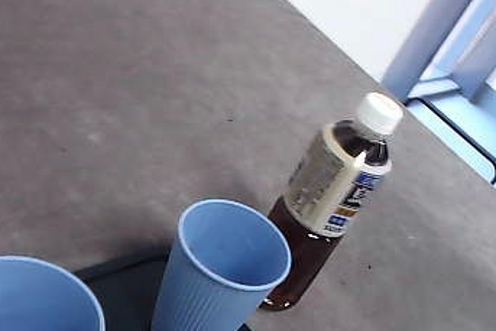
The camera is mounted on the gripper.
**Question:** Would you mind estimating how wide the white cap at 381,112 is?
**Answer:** 3.2 cm.

